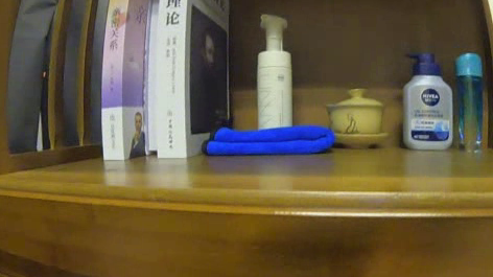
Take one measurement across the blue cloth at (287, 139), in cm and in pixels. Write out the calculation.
Physical span ≈ 13.4 cm
Opposite edges: (208, 141), (333, 139)
Apparent span = √((333 − 208)² + (141 − 139)²) = 125 px
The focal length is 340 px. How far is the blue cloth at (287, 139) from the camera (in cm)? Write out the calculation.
Distance = focal length × physical span ÷ apparent span = 340 × 13.4 ÷ 125 = 36.4 cm
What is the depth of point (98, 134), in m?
0.379
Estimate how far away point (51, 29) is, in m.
0.673
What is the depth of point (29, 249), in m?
0.207
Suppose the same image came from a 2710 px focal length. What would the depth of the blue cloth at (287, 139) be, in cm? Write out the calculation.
Distance = focal length × physical span ÷ apparent span = 2710 × 13.4 ÷ 125 = 290.5 cm
